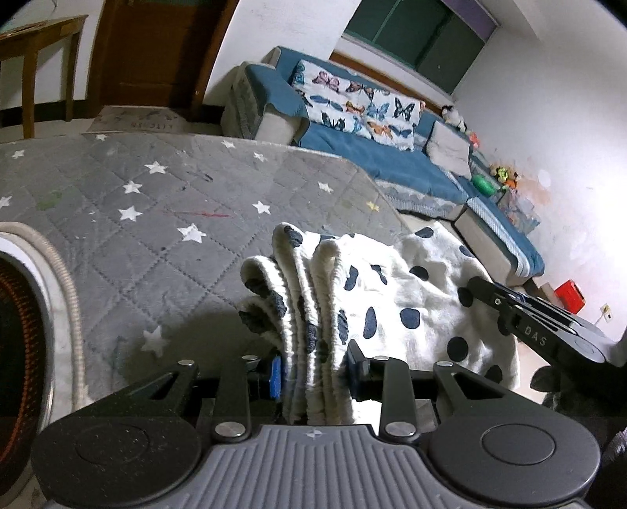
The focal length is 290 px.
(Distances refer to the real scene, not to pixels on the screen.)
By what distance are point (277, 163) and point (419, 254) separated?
269mm

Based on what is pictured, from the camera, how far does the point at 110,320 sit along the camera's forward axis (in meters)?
0.181

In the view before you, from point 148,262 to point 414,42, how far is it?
11.427ft

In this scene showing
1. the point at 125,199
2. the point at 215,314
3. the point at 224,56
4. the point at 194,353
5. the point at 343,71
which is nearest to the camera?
the point at 194,353

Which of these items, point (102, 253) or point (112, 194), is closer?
point (102, 253)

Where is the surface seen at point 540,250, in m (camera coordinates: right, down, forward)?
(2.160, -0.234, 2.176)

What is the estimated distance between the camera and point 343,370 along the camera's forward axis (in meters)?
0.116

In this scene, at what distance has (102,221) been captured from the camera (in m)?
0.227

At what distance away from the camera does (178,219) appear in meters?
0.273

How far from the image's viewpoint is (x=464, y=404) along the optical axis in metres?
0.066

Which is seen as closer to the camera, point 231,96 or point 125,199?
point 125,199

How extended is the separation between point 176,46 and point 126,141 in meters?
1.917

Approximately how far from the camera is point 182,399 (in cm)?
6.8

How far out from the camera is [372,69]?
207.7 centimetres

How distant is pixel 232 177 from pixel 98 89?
6.552ft

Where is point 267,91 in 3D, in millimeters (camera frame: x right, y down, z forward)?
(-220, -838, 1122)

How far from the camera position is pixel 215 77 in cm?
156.2

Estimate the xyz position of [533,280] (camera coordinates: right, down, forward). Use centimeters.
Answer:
(209.1, 5.6, 222.9)

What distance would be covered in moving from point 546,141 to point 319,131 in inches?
94.64

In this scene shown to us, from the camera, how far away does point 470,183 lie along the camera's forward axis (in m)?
2.409

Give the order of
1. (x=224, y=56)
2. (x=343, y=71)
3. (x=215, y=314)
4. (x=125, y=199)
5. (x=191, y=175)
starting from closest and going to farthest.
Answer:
(x=215, y=314)
(x=125, y=199)
(x=191, y=175)
(x=224, y=56)
(x=343, y=71)

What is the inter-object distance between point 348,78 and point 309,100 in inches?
17.21

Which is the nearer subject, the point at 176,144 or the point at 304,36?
the point at 176,144
